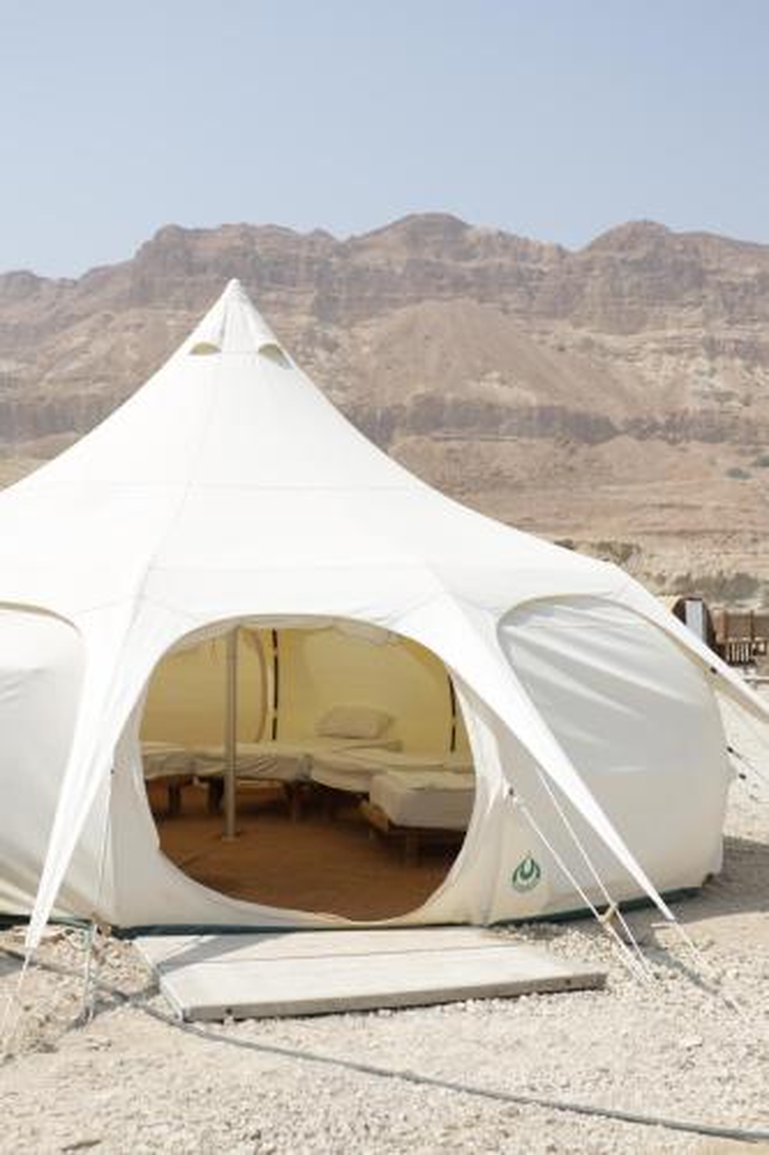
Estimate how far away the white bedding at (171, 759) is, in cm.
1053.1
